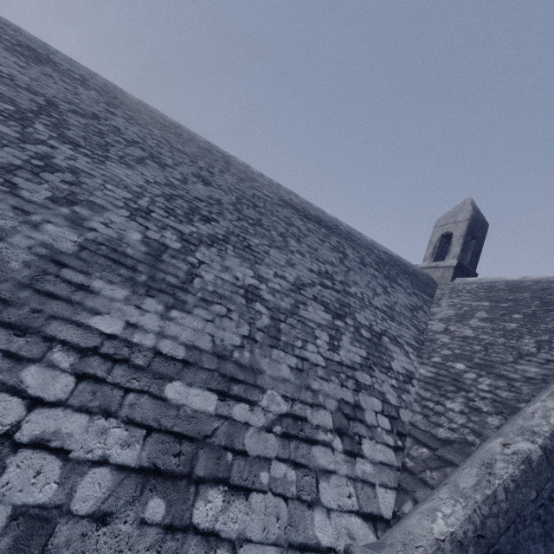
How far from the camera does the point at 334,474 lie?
3.05 meters

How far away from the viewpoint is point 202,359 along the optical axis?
124 inches

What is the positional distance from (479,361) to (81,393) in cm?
622

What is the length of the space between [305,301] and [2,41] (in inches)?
364

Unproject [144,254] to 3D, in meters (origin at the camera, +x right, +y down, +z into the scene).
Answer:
(-1.83, -0.32, 3.81)

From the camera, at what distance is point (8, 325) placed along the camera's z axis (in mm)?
2398

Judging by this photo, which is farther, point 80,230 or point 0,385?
point 80,230

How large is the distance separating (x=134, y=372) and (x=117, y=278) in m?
1.23

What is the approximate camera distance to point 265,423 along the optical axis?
3.03 m

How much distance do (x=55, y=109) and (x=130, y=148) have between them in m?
1.41

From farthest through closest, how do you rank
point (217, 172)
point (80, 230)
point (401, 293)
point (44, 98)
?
point (401, 293)
point (217, 172)
point (44, 98)
point (80, 230)

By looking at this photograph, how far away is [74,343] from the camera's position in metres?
2.58

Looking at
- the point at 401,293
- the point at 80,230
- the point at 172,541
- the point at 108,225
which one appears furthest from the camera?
the point at 401,293

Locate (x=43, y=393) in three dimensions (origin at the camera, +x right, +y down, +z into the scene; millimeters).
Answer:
(-1860, 928, 2209)

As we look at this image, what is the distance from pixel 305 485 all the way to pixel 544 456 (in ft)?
8.69

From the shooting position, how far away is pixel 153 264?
148 inches

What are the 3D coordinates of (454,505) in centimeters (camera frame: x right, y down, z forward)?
(175, 224, 272)

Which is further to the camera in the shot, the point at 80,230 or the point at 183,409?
the point at 80,230

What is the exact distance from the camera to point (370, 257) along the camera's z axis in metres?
9.02

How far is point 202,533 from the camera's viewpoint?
83.4 inches

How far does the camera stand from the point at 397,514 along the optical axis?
3062 millimetres

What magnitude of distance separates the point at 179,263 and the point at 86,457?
8.23 ft

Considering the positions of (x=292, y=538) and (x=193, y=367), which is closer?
(x=292, y=538)
